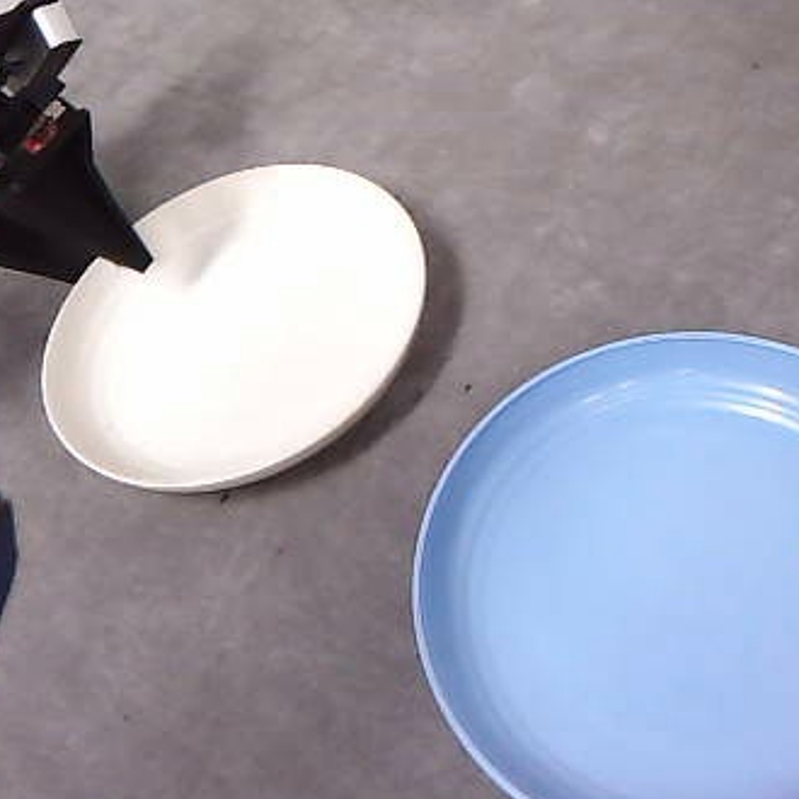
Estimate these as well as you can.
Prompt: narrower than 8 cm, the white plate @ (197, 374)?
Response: No.

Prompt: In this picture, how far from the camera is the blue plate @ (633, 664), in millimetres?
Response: 392

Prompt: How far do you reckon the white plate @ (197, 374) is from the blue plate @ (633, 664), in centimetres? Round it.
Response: 26

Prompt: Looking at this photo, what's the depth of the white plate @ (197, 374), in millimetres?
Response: 545

